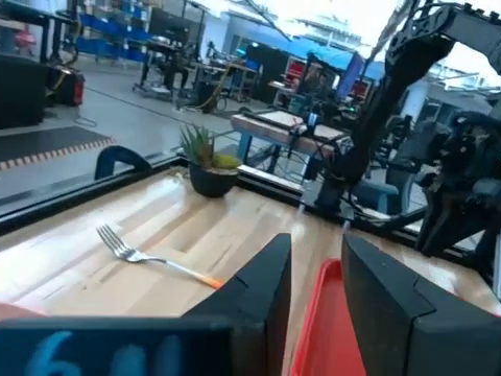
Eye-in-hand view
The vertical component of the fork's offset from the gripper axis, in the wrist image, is 0.167 m down.
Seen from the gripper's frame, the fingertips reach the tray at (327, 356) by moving 0.031 m right, 0.243 m down and 0.190 m forward.
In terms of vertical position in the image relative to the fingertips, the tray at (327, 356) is further down.
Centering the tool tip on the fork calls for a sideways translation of 0.223 m left.
